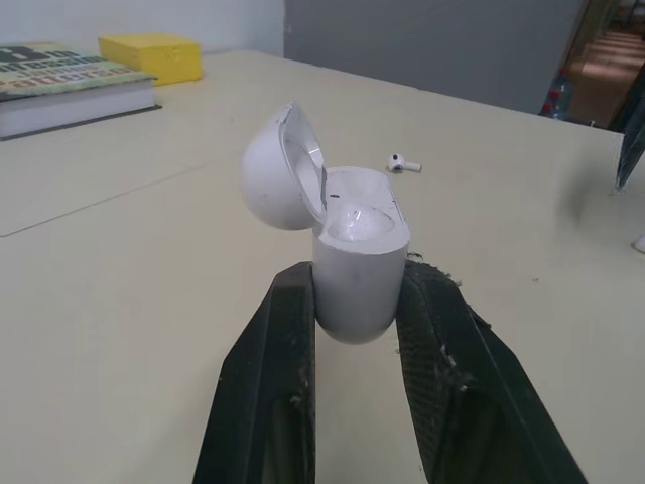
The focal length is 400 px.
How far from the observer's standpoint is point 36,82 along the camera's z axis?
0.402 m

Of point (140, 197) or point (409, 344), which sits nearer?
point (409, 344)

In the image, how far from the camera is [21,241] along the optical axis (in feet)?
0.792

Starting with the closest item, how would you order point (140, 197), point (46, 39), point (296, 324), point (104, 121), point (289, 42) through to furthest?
1. point (296, 324)
2. point (140, 197)
3. point (104, 121)
4. point (46, 39)
5. point (289, 42)

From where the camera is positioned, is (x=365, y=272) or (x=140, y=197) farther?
(x=140, y=197)

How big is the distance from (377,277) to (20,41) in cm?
70.4

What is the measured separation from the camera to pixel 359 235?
81mm

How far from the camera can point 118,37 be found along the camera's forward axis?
0.555 m

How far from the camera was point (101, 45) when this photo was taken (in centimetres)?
55.6

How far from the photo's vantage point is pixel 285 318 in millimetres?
71

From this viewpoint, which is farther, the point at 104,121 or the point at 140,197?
the point at 104,121

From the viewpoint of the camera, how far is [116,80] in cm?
43.4

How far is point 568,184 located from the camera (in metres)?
0.371

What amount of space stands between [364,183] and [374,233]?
0.067 ft

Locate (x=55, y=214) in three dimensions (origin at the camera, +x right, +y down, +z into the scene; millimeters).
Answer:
(-182, -19, 269)

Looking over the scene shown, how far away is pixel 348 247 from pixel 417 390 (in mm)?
30

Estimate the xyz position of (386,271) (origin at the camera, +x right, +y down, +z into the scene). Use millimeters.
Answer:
(13, 6, 79)

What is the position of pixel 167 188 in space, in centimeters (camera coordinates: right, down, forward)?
(-12.1, -4.2, 31.0)

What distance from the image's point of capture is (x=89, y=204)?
283mm

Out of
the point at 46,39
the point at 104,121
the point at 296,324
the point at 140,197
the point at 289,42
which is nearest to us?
the point at 296,324

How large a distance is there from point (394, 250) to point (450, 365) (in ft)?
0.079

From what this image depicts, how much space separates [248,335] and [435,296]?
0.036 meters
